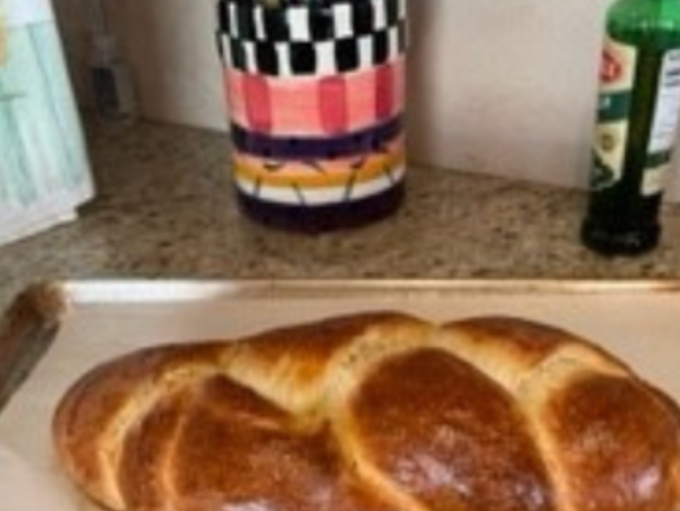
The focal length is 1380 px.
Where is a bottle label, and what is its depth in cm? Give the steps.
Pixel: (613, 113)
Edges: (604, 188), (619, 42)
Size in pixels = sqrt((619 - 604)**2 + (188 - 42)**2) = 147 px
True size ~ 9.1 cm
Depth = focal length * true size / size in pixels = 1380 * 9.1 / 147 = 85.4 cm
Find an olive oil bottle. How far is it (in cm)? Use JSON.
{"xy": [641, 101], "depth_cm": 85.2}
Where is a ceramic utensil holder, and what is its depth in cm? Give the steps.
Pixel: (316, 109)
Edges: (312, 6), (322, 229)
Size in pixels = sqrt((322 - 312)**2 + (229 - 6)**2) = 223 px
True size ~ 14.3 cm
Depth = focal length * true size / size in pixels = 1380 * 14.3 / 223 = 88.5 cm
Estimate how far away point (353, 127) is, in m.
0.894
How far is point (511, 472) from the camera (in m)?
0.673
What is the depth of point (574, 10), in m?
0.929
